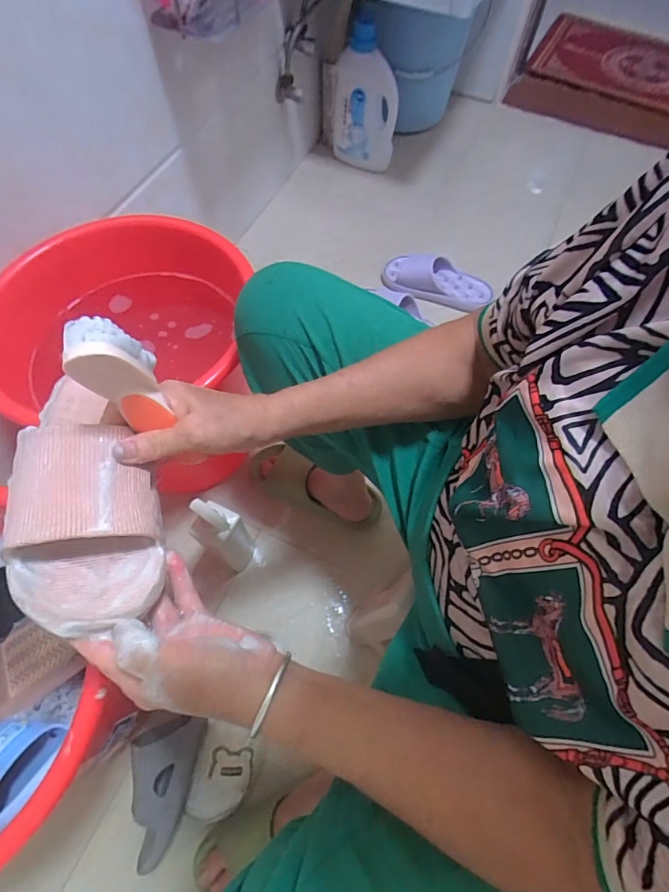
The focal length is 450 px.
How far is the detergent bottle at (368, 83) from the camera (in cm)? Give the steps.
Opposite edges: (366, 13), (361, 170)
Real size across the view ≈ 39.5 cm
Size in the image = sqrt((366 - 361)^2 + (170 - 13)^2) = 157 px
Depth = focal length * real size / size in the image = 450 * 39.5 / 157 = 113.2 cm
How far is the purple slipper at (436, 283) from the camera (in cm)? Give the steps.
Opposite edges: (385, 265), (493, 297)
Real size across the view ≈ 26.2 cm
Size in the image = sqrt((493 - 385)^2 + (297 - 265)^2) = 113 px
Depth = focal length * real size / size in the image = 450 * 26.2 / 113 = 104.3 cm
